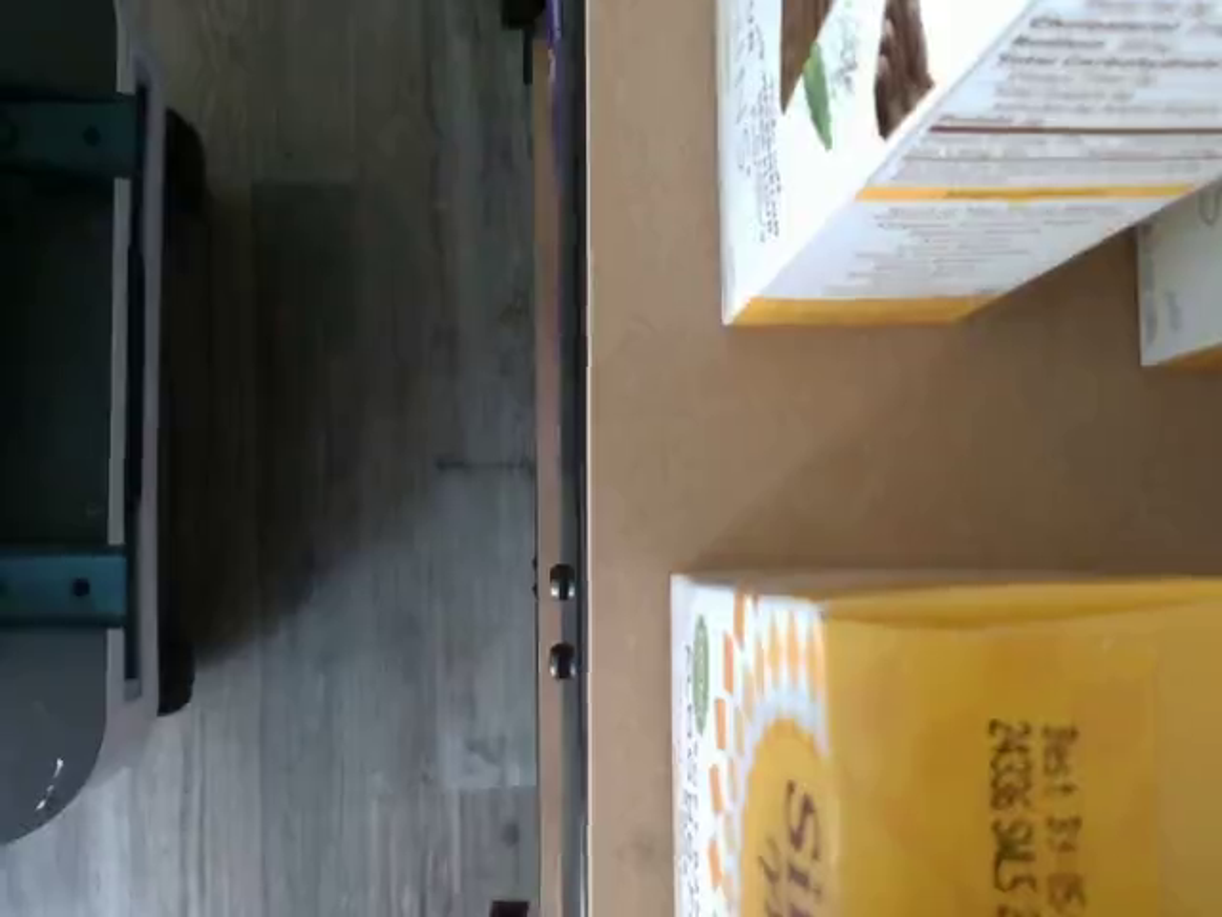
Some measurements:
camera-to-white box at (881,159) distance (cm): 14.3
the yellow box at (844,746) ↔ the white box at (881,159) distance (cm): 7.3
